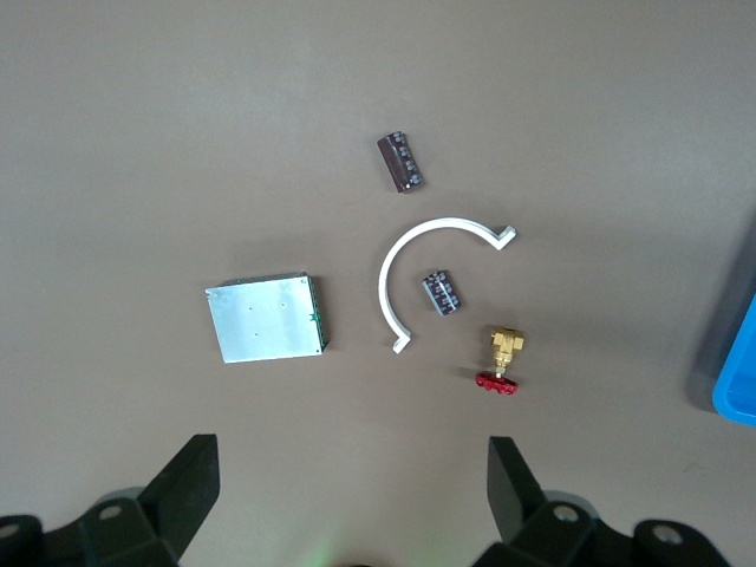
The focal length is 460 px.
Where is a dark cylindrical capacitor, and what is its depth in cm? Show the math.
Location: (395, 148)
Edge pixels: (388, 134), (412, 188)
Size in the image = √((412 - 388)² + (188 - 134)²) = 59 px
Actual size ≈ 6.3 cm
Depth = focal length · actual size / size in the image = 460 · 6.3 / 59 = 49.1 cm
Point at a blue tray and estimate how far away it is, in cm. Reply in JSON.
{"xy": [736, 384], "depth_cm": 53.9}
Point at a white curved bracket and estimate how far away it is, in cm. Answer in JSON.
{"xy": [497, 241], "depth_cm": 50.8}
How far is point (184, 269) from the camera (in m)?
0.586
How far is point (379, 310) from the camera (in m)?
0.570
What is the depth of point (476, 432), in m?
0.598
